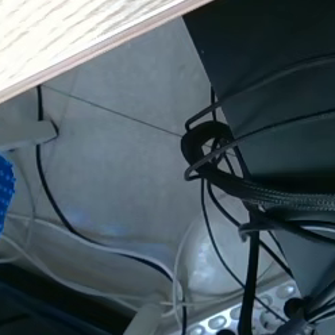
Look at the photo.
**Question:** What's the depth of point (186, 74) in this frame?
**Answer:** ~780 millimeters

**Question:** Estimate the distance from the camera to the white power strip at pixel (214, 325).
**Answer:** ~826 millimeters

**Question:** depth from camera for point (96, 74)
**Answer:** ~806 millimeters

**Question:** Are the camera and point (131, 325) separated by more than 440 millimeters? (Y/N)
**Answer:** Y

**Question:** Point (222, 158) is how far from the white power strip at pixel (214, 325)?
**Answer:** ~490 millimeters

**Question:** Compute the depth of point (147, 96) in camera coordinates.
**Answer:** ~797 millimeters

